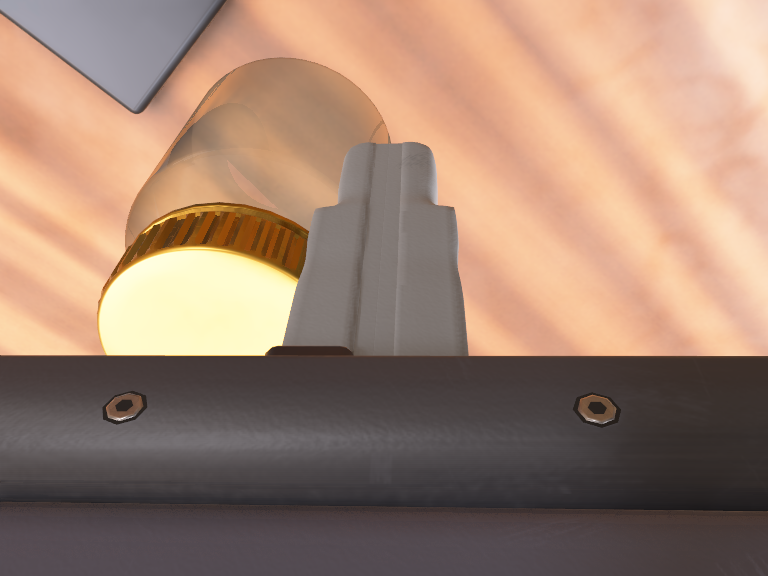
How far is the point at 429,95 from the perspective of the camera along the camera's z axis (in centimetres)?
22.1

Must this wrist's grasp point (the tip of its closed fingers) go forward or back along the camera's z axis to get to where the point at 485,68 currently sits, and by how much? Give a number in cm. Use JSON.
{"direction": "forward", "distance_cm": 5.3}

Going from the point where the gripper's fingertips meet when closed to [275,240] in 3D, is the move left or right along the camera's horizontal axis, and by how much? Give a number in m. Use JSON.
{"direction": "left", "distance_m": 0.025}

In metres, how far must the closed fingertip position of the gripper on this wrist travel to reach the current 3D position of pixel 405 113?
0.071

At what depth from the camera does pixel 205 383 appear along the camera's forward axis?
0.251 feet

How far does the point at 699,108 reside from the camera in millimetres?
220

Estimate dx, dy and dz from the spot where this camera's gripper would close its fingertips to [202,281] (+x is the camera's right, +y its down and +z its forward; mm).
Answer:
(-40, 24, -19)

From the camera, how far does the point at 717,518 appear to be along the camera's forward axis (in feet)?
0.199

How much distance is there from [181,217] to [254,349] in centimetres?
3.3

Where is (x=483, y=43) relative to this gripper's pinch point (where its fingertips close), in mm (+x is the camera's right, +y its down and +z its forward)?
(29, -50, 48)

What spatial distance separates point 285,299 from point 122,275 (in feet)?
0.113

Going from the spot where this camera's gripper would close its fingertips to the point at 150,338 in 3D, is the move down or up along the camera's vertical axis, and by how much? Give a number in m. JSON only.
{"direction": "down", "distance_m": 0.037}

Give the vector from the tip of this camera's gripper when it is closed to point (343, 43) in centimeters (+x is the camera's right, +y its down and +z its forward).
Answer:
(-1.4, -5.1, 5.0)

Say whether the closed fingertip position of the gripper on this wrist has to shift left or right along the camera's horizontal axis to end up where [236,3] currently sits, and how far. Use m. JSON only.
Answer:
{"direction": "left", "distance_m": 0.046}

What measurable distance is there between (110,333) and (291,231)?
1.86 inches

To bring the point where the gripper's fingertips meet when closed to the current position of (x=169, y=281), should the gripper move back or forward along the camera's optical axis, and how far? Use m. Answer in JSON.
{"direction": "back", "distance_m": 0.019}

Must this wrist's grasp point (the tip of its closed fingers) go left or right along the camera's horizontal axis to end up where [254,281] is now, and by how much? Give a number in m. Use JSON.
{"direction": "left", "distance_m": 0.029}

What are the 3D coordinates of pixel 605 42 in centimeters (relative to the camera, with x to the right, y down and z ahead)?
(6.8, -7.5, 20.8)

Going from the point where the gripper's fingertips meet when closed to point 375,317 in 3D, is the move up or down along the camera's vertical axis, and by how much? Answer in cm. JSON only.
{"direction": "down", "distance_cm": 3.0}

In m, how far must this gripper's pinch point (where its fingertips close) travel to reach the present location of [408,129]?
0.072
